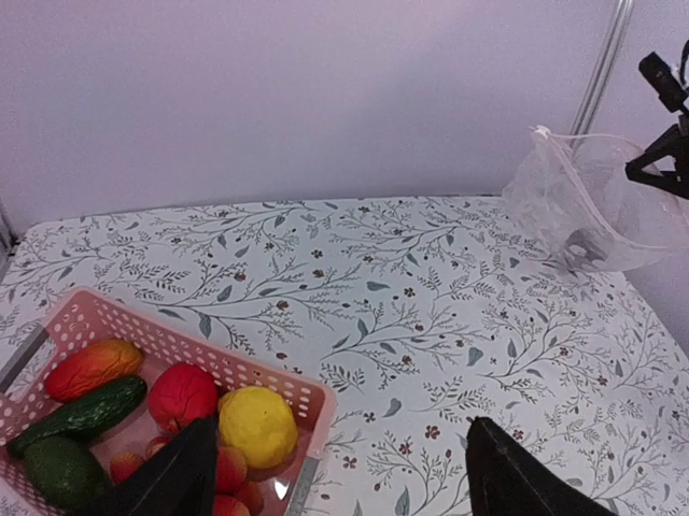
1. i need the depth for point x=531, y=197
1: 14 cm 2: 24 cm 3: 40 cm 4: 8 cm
3: 40 cm
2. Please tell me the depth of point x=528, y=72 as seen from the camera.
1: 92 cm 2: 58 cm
2: 58 cm
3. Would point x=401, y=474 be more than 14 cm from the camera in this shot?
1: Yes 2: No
1: Yes
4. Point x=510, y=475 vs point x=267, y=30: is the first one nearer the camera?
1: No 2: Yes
2: Yes
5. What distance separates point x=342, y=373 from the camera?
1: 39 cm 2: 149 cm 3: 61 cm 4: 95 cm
1: 39 cm
